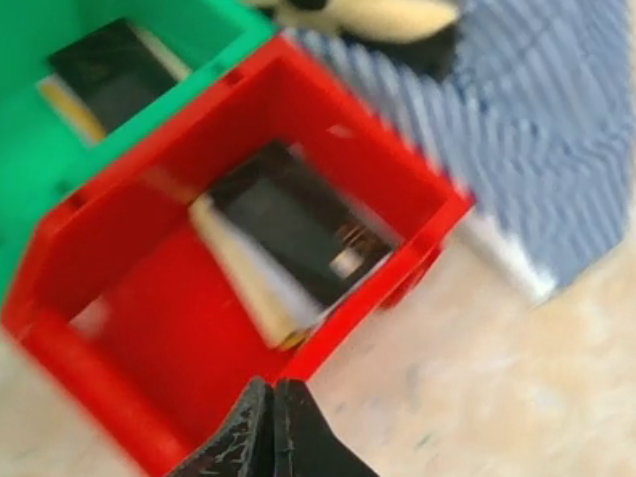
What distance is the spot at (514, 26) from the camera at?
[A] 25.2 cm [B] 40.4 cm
B
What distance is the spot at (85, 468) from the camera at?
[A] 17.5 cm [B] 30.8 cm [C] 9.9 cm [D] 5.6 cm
B
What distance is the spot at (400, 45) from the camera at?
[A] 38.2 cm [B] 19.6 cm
A
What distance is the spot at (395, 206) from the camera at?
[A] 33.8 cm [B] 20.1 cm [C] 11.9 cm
A
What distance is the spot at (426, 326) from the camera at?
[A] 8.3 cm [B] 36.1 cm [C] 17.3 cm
B
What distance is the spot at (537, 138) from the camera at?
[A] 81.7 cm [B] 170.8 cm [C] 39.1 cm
C
